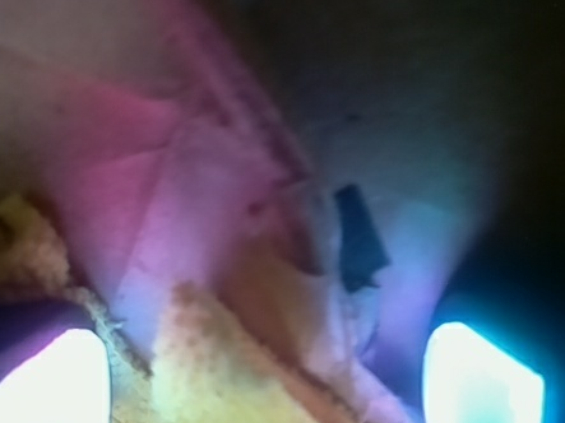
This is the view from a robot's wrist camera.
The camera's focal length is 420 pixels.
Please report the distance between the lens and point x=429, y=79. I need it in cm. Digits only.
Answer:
5.5
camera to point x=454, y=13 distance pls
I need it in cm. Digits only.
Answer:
5.1
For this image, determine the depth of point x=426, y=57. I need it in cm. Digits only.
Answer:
5.3
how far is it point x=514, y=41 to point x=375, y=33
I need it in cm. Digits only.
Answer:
1.7
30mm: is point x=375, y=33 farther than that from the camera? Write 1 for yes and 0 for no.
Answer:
1
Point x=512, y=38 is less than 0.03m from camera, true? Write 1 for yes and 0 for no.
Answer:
0
